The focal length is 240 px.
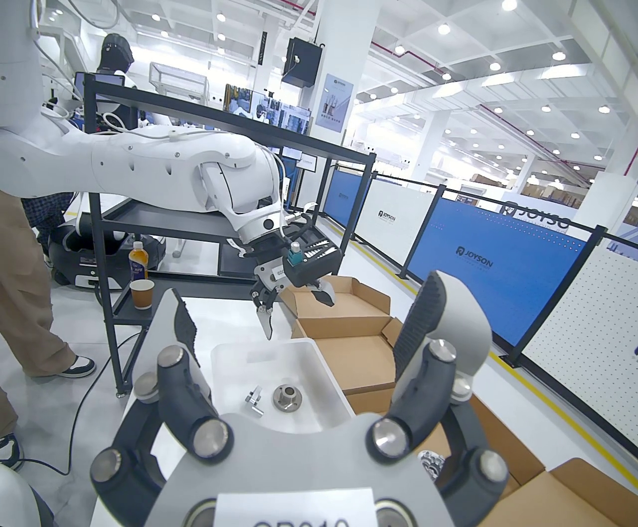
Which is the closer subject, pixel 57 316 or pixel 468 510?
pixel 468 510

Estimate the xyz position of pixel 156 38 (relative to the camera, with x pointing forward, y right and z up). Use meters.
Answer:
(4.535, -3.205, 4.668)

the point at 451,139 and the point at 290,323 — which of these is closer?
the point at 290,323

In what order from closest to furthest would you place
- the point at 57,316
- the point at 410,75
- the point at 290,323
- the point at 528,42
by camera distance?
the point at 290,323
the point at 57,316
the point at 528,42
the point at 410,75

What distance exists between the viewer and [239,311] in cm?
61.7

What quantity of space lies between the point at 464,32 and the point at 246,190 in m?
4.56

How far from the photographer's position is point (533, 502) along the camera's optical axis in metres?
0.30

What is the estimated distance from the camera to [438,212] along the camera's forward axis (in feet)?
7.30

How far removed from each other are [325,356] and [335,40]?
8.594 feet

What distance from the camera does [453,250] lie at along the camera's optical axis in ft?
6.78

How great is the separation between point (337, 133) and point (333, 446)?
8.570 ft

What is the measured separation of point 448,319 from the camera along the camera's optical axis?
81 mm

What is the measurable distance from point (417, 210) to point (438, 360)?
2.63 metres

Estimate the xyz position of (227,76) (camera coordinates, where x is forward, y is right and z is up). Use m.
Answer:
(5.068, -1.859, 4.118)

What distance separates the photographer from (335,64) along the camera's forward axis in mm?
2067

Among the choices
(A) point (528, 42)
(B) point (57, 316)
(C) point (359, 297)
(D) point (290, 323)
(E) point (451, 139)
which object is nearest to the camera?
(D) point (290, 323)

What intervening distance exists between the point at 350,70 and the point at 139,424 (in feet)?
9.09

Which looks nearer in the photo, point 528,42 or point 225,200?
point 225,200

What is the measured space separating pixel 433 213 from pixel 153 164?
7.970 ft

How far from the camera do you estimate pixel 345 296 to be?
83.3 centimetres

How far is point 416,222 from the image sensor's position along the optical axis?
2441 mm

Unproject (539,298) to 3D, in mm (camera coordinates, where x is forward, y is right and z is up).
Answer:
(1534, 1536, -237)

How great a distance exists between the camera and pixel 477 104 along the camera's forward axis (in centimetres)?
420.6
